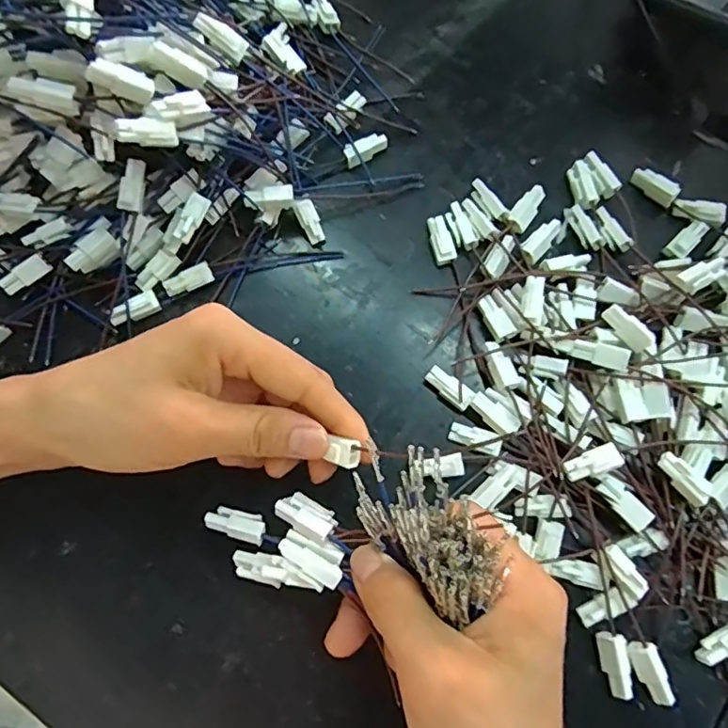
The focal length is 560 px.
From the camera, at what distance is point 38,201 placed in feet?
0.920

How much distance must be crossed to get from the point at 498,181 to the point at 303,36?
141mm

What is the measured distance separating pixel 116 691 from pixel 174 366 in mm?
158

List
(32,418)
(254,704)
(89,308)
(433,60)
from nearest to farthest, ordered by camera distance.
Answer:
(32,418), (254,704), (89,308), (433,60)

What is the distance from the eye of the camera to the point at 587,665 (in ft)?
0.816

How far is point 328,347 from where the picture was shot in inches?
11.29

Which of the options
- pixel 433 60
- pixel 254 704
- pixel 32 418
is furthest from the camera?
pixel 433 60

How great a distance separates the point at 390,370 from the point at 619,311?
11.3cm

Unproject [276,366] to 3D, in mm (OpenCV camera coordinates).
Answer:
(-34, 1, 214)

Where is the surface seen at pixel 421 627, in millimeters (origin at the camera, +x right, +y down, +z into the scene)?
(19, 88, 186)

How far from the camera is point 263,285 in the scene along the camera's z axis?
0.295m

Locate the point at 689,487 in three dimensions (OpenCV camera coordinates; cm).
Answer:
(14.3, 5.4, 24.5)

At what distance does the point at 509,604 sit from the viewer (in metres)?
0.191

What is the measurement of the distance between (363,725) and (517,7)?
39.8 cm

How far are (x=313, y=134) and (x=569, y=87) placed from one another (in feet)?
0.496

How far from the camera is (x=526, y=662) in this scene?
185 mm

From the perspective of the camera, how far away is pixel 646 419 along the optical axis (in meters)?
0.257

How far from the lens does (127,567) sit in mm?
262

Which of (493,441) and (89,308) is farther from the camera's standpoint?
(89,308)

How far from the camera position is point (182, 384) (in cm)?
20.9

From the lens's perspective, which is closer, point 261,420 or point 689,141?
point 261,420

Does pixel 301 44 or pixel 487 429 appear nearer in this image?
pixel 487 429

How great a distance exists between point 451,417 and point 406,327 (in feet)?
0.169
